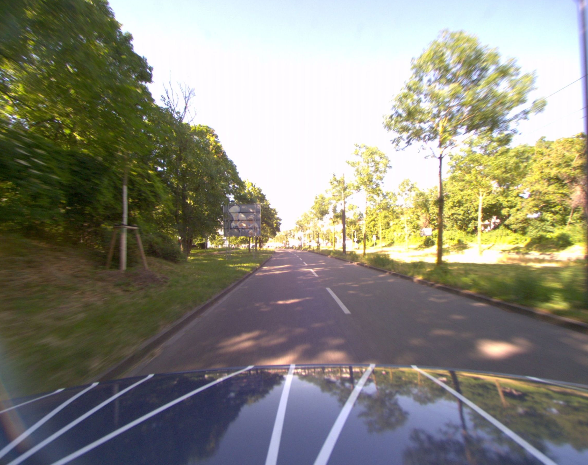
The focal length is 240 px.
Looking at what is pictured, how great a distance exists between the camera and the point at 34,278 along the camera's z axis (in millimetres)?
4495

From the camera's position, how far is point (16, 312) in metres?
3.57

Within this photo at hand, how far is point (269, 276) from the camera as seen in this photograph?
39.6 ft

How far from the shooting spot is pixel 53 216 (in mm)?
4914

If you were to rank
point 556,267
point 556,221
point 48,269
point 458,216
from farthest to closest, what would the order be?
point 458,216, point 556,221, point 556,267, point 48,269

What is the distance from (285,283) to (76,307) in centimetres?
682

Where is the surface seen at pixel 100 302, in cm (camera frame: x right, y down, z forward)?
(-398, 145, 476)

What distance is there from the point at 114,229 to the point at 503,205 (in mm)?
38050

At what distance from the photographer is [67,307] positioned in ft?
13.6

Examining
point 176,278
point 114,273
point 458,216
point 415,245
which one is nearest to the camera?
point 114,273

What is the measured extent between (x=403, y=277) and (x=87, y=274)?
10.4 m

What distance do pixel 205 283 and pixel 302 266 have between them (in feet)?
31.7

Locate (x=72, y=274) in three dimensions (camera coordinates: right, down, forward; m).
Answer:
(-5.02, 0.97, 5.29)

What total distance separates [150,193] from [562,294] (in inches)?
464

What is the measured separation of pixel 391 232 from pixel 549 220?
33.8 metres

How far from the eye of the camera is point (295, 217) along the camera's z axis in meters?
64.4

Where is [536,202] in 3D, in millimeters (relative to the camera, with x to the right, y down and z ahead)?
(25453, -3033, 25018)

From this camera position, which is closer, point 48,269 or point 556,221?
point 48,269

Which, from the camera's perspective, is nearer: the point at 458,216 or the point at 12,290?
the point at 12,290

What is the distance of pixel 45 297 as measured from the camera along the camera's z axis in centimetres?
415

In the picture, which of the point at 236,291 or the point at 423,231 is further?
the point at 423,231

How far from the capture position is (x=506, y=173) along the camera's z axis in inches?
750

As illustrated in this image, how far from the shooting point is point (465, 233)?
35.9 metres
